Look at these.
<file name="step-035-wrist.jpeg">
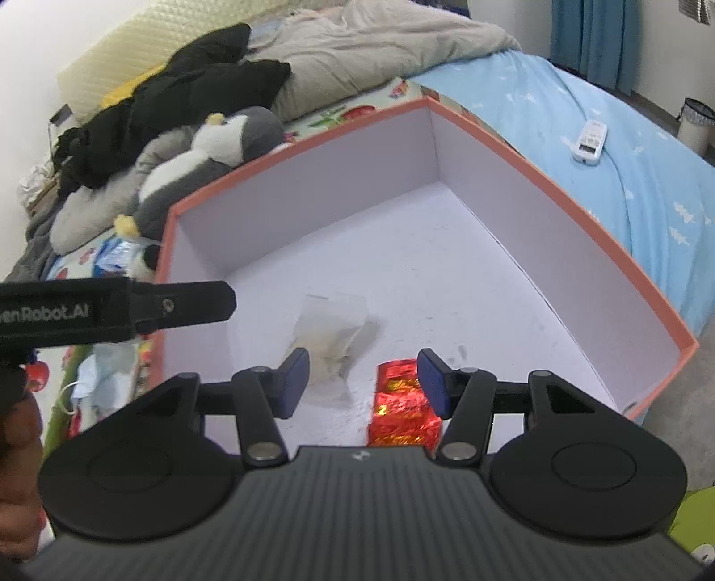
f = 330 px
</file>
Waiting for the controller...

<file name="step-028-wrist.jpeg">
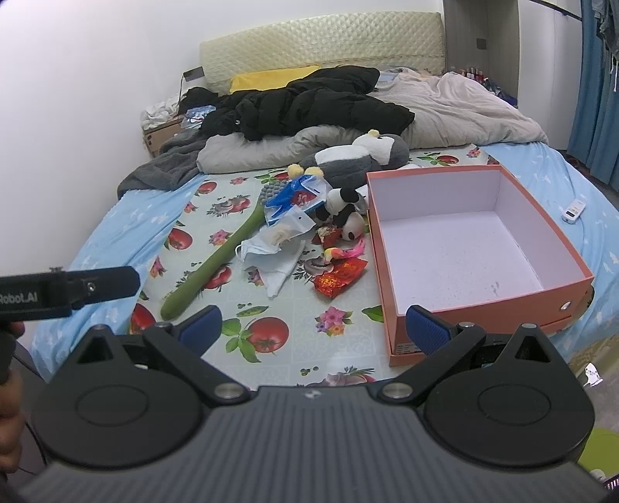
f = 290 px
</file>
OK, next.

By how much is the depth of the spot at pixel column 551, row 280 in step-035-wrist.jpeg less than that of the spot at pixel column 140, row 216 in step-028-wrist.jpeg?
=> 56.6 centimetres.
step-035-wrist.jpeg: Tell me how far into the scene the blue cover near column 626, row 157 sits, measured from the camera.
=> 35.9 centimetres.
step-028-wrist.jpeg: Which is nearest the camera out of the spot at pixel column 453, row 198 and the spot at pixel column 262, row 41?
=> The spot at pixel column 453, row 198.
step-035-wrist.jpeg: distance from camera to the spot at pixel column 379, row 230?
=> 37.8 centimetres.
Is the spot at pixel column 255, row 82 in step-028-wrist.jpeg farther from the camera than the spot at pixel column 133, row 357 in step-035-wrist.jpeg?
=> Yes.
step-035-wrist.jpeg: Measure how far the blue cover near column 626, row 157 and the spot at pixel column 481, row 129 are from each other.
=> 31.4 centimetres.
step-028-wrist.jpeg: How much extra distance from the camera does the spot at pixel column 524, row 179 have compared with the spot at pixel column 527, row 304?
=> 38.5 centimetres.
